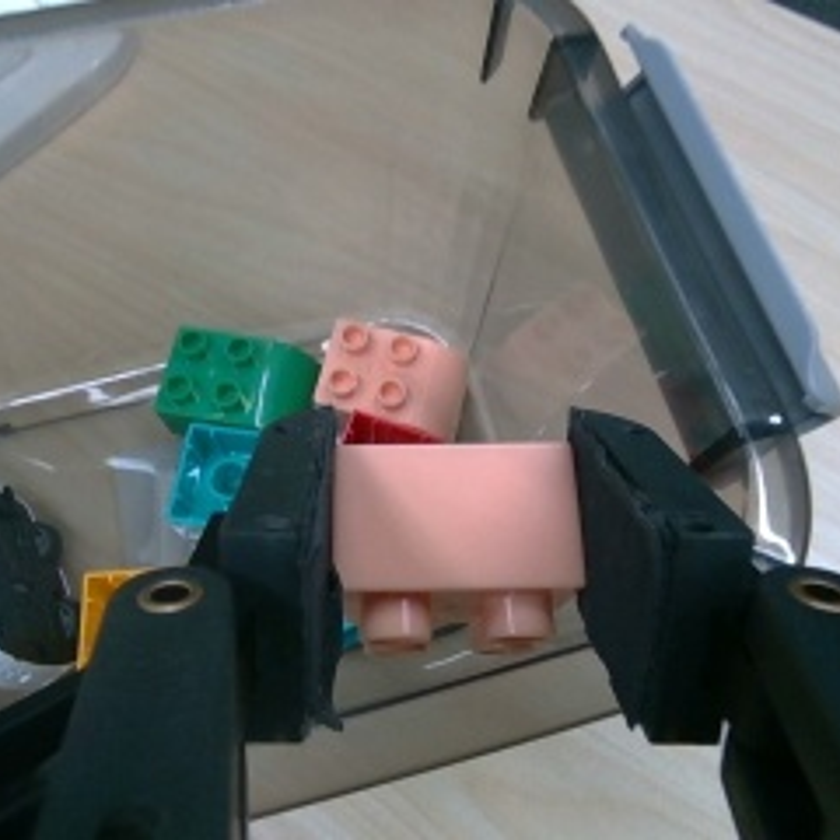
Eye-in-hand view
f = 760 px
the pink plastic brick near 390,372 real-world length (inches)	2
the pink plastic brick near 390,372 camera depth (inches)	10
